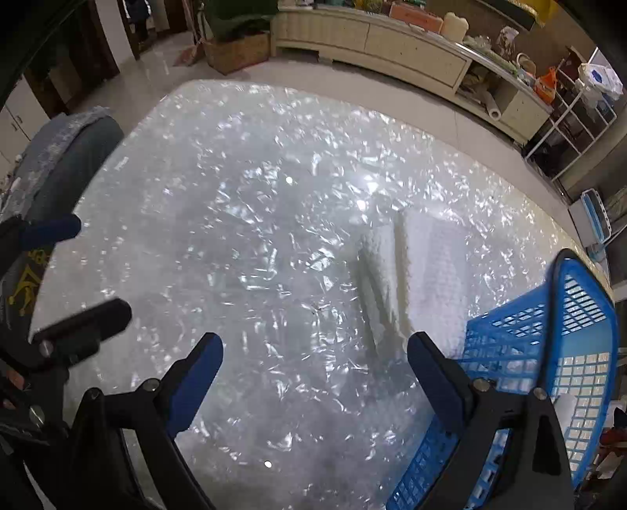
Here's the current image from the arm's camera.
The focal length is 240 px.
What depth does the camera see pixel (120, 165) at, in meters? Maybe 0.222 m.
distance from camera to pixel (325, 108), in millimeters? Approximately 264 mm.
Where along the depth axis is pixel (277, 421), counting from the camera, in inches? Roughly 6.1 in from the viewpoint.
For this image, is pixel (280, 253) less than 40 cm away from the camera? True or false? True
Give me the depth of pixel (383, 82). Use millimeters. Maybe 1006 mm.
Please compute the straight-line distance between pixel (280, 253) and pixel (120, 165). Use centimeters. It comes to 26.7 cm.
